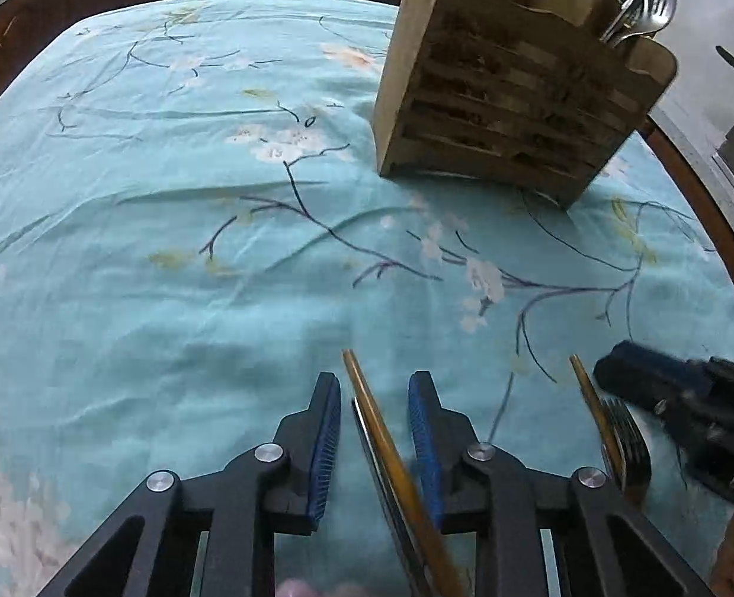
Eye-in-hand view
### Could you estimate how far the spot at pixel (x=242, y=47) is from the camera? (in centimeters) Reply in plain English.
The spot at pixel (x=242, y=47) lies at roughly 25 centimeters from the camera.

### How far is the wooden slatted caddy at (x=510, y=80) from the worktop at (x=143, y=193)? (in centimeters) Reply in plain English.
The distance of the wooden slatted caddy at (x=510, y=80) from the worktop at (x=143, y=193) is about 19 centimeters.

### Estimate the camera's range to the worktop at (x=143, y=193). (in centimeters) Reply in plain English.
In camera coordinates, the worktop at (x=143, y=193) has a depth of 16 centimeters.

### Give me the direct distance from the spot at pixel (x=505, y=223) to the dark blade-like utensil at (x=394, y=514). (in centimeters) Reply in plain English.
The distance of the spot at pixel (x=505, y=223) from the dark blade-like utensil at (x=394, y=514) is about 15 centimeters.

### At what distance from the camera does the spot at pixel (x=176, y=495) appear? (in centimeters) Reply in plain English.
From the lens, the spot at pixel (x=176, y=495) is about 7 centimeters away.

### How far does the spot at pixel (x=176, y=495) sit from the spot at pixel (x=176, y=162)? (in centimeters) Reply in plain English.
A straight line from the spot at pixel (x=176, y=162) to the spot at pixel (x=176, y=495) would be 17 centimeters long.

### Which is further off, the spot at pixel (x=505, y=223) or the dark blade-like utensil at (x=394, y=514)? Reply in plain English.
Between the spot at pixel (x=505, y=223) and the dark blade-like utensil at (x=394, y=514), the object deeper in the scene is the spot at pixel (x=505, y=223).

